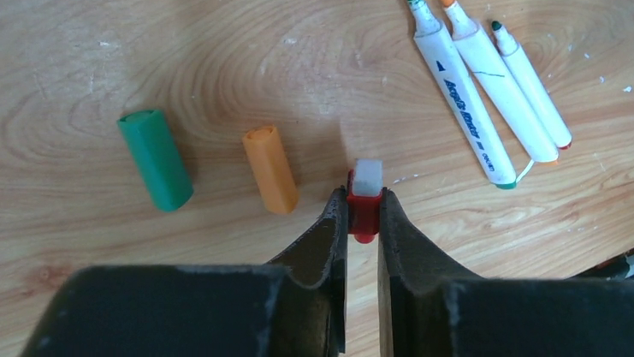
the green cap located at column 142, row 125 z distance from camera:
11 cm.
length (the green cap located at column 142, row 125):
3 cm.
